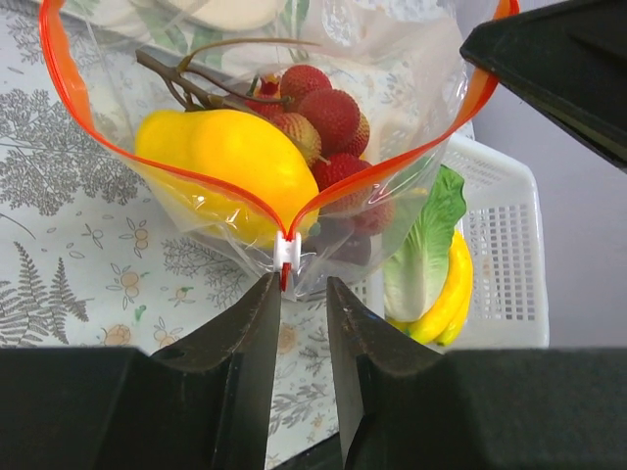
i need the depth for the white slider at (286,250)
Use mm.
I'd say 151 millimeters.
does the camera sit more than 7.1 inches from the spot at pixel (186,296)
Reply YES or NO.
YES
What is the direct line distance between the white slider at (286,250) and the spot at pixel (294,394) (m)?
Estimated: 0.276 meters.
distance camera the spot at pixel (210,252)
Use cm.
The spot at pixel (210,252) sits about 34.2 centimeters away.
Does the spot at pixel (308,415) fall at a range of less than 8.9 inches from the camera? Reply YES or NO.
NO
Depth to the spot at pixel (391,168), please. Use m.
Maybe 0.157 meters.
